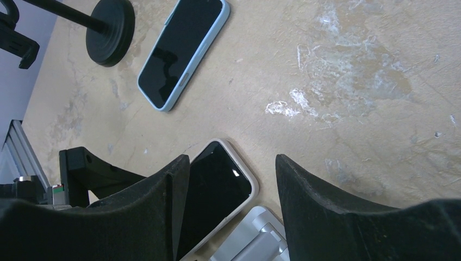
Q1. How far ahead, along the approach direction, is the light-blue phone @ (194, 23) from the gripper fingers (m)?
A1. 0.189 m

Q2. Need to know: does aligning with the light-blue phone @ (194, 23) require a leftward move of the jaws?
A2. yes

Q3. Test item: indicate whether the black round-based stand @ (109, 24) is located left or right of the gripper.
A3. left

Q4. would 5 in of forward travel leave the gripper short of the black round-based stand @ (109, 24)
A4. yes

